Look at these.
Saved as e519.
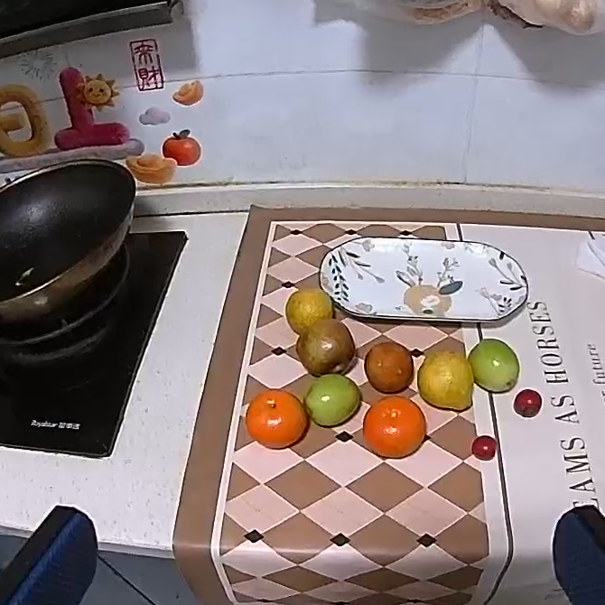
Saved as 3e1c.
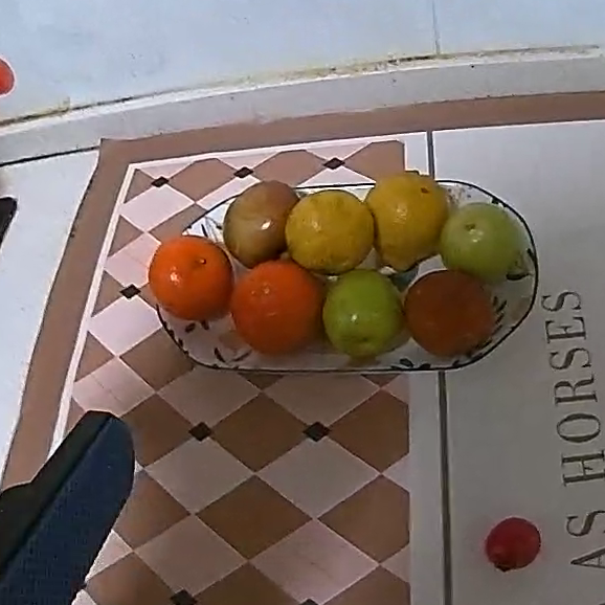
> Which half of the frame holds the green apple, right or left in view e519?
Right.
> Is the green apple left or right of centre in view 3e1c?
Right.
